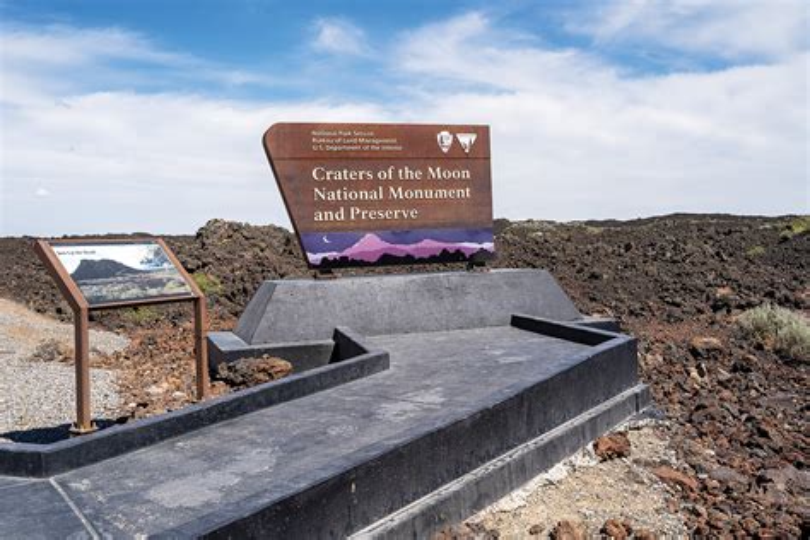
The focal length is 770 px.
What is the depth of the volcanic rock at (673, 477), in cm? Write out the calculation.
Edge pixels: (654, 469), (698, 484)
Real span ≈ 32.5 cm
Span in the image = √((698 - 654)² + (484 - 469)²) = 46 px
Depth = focal length × real span / span in the image = 770 × 32.5 / 46 = 544.0 cm
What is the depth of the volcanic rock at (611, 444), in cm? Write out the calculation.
Edge pixels: (593, 449), (630, 442)
Real span ≈ 28.3 cm
Span in the image = √((630 - 593)² + (449 - 442)²) = 38 px
Depth = focal length × real span / span in the image = 770 × 28.3 / 38 = 573.4 cm
